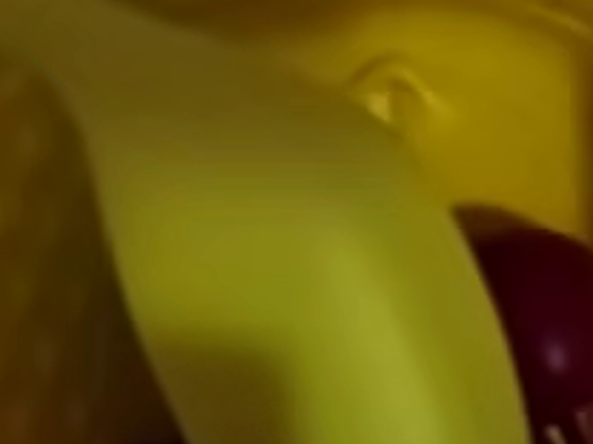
In this image, the depth of the small red fruit located at (x=560, y=319) is roughly 25.2 centimeters.
The camera's distance to point (x=542, y=313) comes out to 25.2 centimeters.
From the viewpoint of this photo, point (x=370, y=41) is 27.5 centimeters away.
